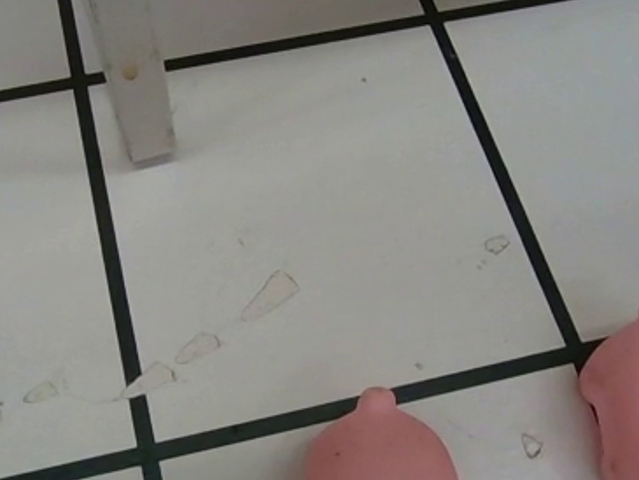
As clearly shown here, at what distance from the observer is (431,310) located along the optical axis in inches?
6.50

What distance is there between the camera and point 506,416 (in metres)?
0.156

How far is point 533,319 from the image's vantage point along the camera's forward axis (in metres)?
0.167

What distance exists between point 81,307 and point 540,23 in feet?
0.487

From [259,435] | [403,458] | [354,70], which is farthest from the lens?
[354,70]

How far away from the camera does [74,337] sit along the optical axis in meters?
0.151

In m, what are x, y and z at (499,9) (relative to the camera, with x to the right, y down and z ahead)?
(0.050, -0.065, 0.209)

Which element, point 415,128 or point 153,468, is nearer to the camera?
point 153,468

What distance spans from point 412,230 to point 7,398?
0.337ft

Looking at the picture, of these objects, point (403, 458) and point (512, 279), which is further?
point (512, 279)

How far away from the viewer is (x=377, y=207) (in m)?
0.176

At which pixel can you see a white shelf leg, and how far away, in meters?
[128, 35], 0.133 meters

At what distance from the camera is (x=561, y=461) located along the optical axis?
15.3 cm

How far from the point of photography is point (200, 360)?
0.502 feet

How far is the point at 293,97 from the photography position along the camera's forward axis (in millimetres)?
188

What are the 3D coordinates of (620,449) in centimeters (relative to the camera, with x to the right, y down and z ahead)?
(6.0, 4.2, 14.2)

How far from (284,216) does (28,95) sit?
0.247 feet

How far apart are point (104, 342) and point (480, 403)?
0.086m
